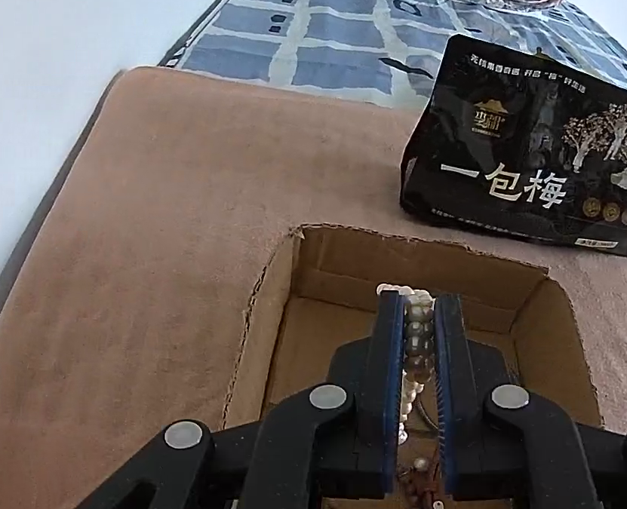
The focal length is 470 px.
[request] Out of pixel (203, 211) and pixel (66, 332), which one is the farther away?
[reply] Pixel (203, 211)
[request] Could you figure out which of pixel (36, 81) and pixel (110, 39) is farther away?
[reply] Pixel (110, 39)
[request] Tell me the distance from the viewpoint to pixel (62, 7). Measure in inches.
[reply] 11.2 in
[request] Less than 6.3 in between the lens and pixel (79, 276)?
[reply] No
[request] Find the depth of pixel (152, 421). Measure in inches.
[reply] 9.1 in
